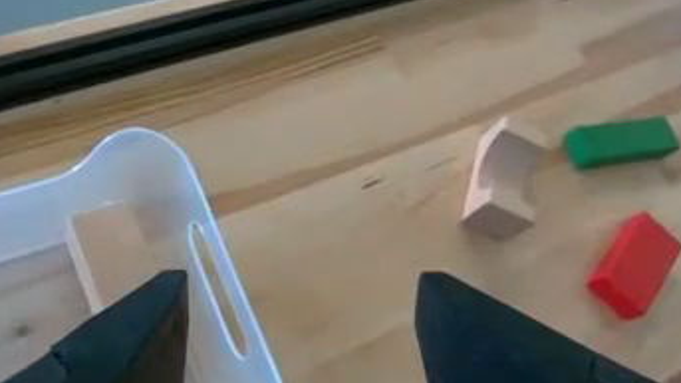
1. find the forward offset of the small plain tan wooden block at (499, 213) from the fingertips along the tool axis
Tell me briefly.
Still 9.1 in.
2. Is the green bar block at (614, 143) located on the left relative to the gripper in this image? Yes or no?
No.
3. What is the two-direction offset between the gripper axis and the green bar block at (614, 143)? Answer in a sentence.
The sideways and vertical offset from the gripper's axis to the green bar block at (614, 143) is 8.5 in to the right and 2.1 in down.
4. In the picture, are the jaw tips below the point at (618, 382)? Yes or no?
No.
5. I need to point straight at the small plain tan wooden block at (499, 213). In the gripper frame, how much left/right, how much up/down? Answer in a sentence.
Go 4.8 in to the right and 3.0 in down.
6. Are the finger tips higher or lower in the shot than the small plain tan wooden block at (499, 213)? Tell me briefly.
In the shot, the finger tips appear lower than the small plain tan wooden block at (499, 213).
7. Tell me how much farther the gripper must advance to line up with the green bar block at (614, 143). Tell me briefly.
Around 11.7 in to go.
